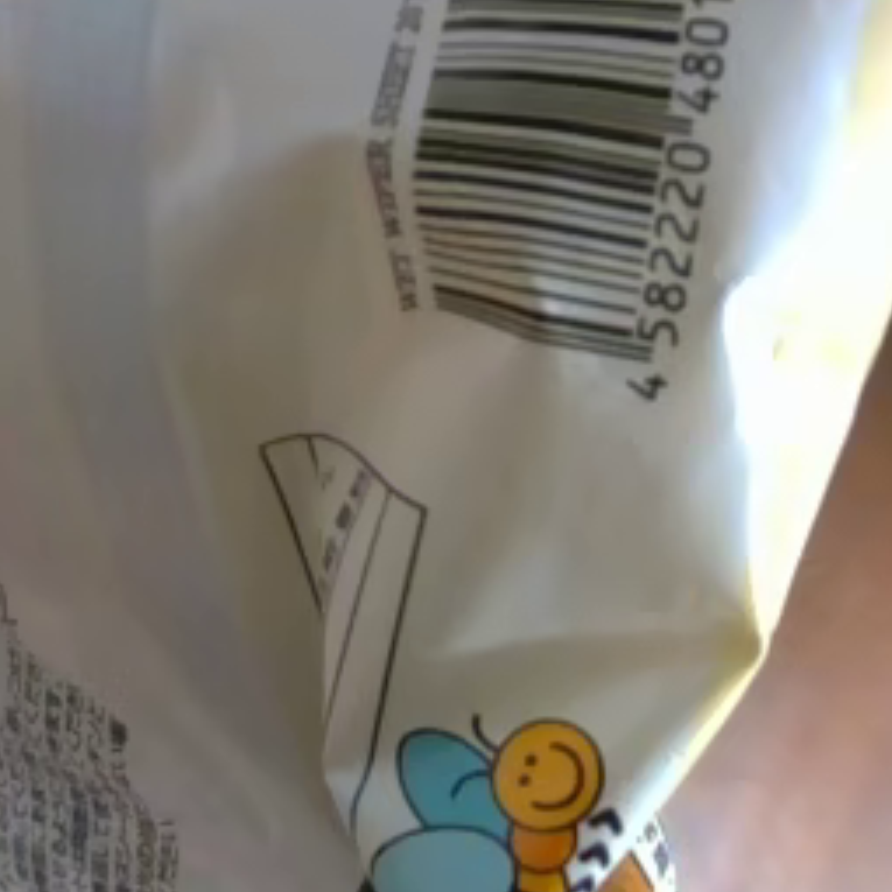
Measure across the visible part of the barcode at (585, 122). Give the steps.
Physical span ≈ 1.6 cm
Opposite edges: (428, 95), (672, 138)
Apparent span = √((672 − 428)² + (138 − 95)²) = 248 px
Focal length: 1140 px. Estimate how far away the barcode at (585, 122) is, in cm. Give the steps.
Distance from the camera = focal length × physical span ÷ apparent span = 1140 × 1.6 ÷ 248 = 7.4 cm
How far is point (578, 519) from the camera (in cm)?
6.8
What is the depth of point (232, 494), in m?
0.084
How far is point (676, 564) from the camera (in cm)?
6.7
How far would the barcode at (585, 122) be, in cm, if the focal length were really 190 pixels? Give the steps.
Distance from the camera = focal length × physical span ÷ apparent span = 190 × 1.6 ÷ 248 = 1.2 cm
